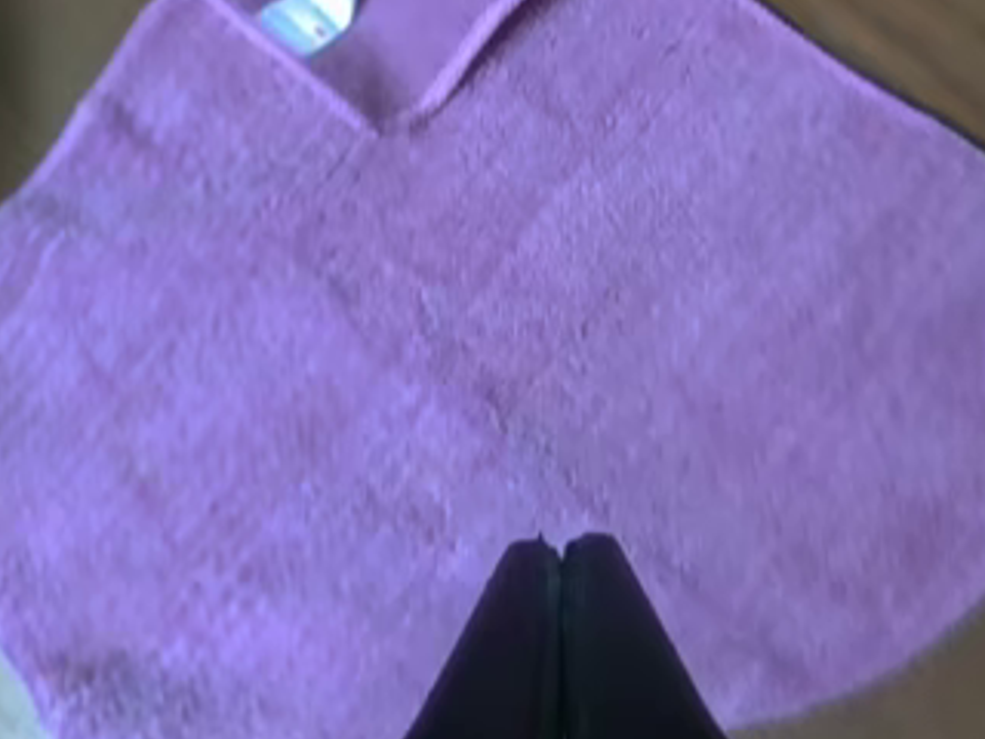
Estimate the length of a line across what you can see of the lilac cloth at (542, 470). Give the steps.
Real span ≈ 28.8 cm
Opposite edges: (81, 109), (833, 697)
Apparent span = √((833 - 81)² + (697 - 109)²) = 955 px
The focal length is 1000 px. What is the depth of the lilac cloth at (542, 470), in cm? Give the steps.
Distance = focal length · real span / apparent span = 1000 · 28.8 / 955 = 30.2 cm
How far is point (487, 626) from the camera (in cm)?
7.4
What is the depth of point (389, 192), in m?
0.304
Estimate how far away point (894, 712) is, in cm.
27.2
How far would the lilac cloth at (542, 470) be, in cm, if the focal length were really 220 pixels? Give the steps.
Distance = focal length · real span / apparent span = 220 · 28.8 / 955 = 6.6 cm
